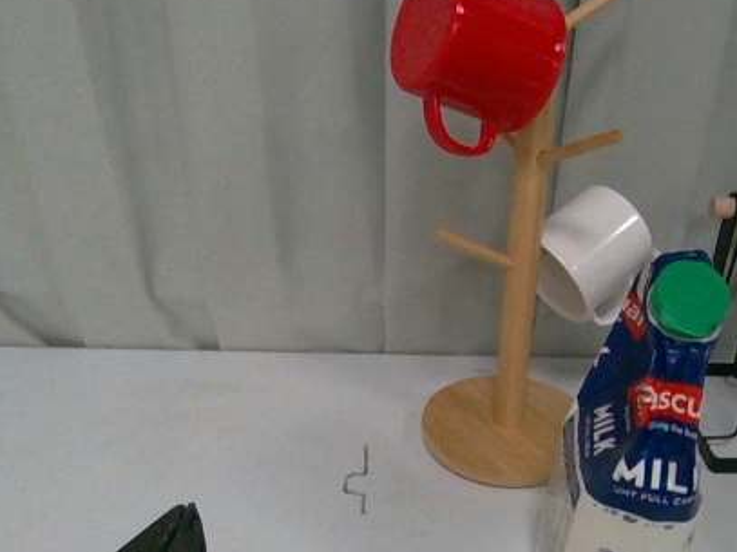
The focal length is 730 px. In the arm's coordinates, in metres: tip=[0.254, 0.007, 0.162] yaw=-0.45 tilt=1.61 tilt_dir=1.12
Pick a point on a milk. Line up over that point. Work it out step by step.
Milk: pixel (638, 476)
Where the gripper would land: below the image
Offset right in the image ≈ 0.088 m
Offset up in the image ≈ 0.163 m
Image right, in the arm's axes = (cos(yaw), sin(yaw)) = (cos(-0.45), sin(-0.45)) = (0.900, -0.435)
Image up, in the arm's axes = (-sin(yaw), cos(yaw)) = (0.435, 0.900)
Move = offset right × image right + offset up × image up = 0.088 × (0.900, -0.435) + 0.163 × (0.435, 0.900) = (0.150, 0.108) m
Target = tip + move = (0.254, 0.007) + (0.150, 0.108) = (0.404, 0.115) m
Distance to move = √(0.150² + 0.108²) = 0.185 m
Lined up before moving (within 0.02 m)? 0.185 ≥ 0.02, so no
